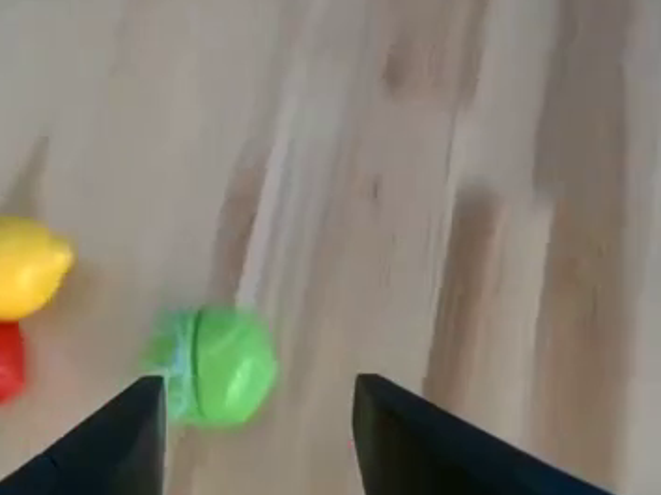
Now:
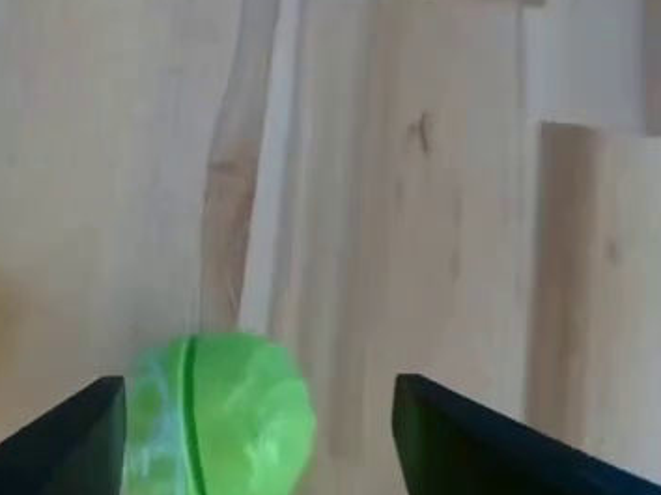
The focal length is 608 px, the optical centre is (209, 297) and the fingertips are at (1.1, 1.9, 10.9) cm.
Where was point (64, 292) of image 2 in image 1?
[122, 269]
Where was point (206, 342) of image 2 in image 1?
[209, 309]
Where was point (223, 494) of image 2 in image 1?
[211, 403]
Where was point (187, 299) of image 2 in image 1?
[202, 282]
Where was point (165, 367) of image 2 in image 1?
[182, 321]
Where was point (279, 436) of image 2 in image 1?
[250, 370]
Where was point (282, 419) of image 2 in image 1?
[252, 360]
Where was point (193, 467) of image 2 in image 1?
[193, 386]
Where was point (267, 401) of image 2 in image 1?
[243, 349]
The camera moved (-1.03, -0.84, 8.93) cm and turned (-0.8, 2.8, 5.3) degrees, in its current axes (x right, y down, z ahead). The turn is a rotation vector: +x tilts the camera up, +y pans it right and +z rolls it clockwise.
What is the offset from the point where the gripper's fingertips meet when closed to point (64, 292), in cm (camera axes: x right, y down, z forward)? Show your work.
Match in image 1: (122, 269)
Lens distortion: small
Corrected for the turn = (122, 269) rotated by (0.8, -2.8, -5.3) degrees = (89, 270)
Shift in x = 89 - 64 = 25 px
Pixels from centre = 89 - 209 = -120 px
Depth = (focal length * move right - pixels from centre * move ahead) / shift = (608 * (-1.03) - (-120) * 8.93) / 25 = (-626.24 - (-1071.6)) / 25 = 445.36 / 25 = 17.8 cm
Right of the camera = (x - centre x) * depth / focal length = (64 - 209) * 17.8 / 608 = -4.2 cm
Down from the camera = (y - centre y) * depth / focal length = (292 - 297) * 17.8 / 608 = -0.1 cm
Offset = (right, down, depth) - fingertips = (-4.2, -0.1, 17.8) - (1.1, 1.9, 10.9) = (-5.3, -2.0, 6.9) cm
Is that point where the fingertips would close? no
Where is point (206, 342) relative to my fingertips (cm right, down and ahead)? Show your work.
Match in image 1: (209, 309)
Lens distortion: small
Corrected for the turn = (209, 309) rotated by (0.8, -2.8, -5.3) degrees = (180, 302)
Shift in y = 302 - 342 = -40 px
Pixels from centre = 302 - 297 = 5 px
Depth = (focal length * move down - pixels from centre * move ahead) / shift = (608 * (-0.84) - 5 * 8.93) / (-40) = (-510.72 - 44.65) / (-40) = -555.37 / (-40) = 13.9 cm
Right of the camera = (x - centre x) * depth / focal length = (206 - 209) * 13.9 / 608 = -0.1 cm
Down from the camera = (y - centre y) * depth / focal length = (342 - 297) * 13.9 / 608 = 1.0 cm
Offset = (right, down, depth) - fingertips = (-0.1, 1.0, 13.9) - (1.1, 1.9, 10.9) = (-1.2, -0.9, 3.0) cm
Is that point where the fingertips would close? no
